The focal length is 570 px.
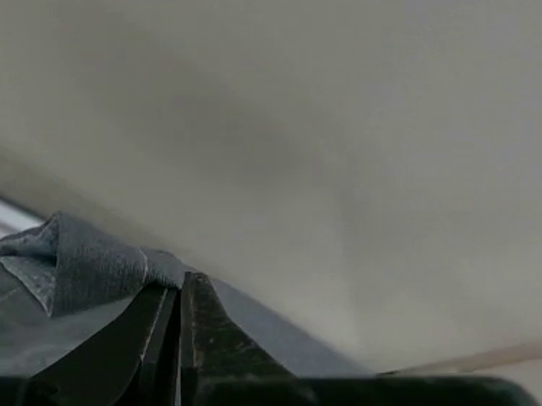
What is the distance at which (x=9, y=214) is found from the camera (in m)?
0.567

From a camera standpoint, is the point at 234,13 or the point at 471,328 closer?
the point at 234,13

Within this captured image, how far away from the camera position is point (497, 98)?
459 mm

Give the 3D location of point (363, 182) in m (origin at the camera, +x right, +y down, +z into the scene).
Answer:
(0.087, -0.019, 0.557)

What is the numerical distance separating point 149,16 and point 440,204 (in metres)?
0.342

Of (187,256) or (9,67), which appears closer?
(9,67)

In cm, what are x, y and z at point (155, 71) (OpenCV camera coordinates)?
(-9.1, -10.3, 44.0)

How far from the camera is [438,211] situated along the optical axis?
1.951 feet

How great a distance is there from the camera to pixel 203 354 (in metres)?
0.087

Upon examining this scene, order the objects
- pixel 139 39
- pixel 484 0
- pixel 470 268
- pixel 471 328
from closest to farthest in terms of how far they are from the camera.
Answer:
pixel 484 0, pixel 139 39, pixel 470 268, pixel 471 328

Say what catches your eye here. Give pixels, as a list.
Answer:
- cloth (45, 276)

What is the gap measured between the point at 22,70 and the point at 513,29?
36.6 centimetres

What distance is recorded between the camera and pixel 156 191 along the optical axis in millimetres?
584

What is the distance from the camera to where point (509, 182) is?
0.550 meters

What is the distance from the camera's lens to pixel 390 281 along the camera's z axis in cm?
73.6

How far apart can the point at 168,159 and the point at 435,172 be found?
248mm

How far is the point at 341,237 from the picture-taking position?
2.134 ft

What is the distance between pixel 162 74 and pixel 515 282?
511 millimetres
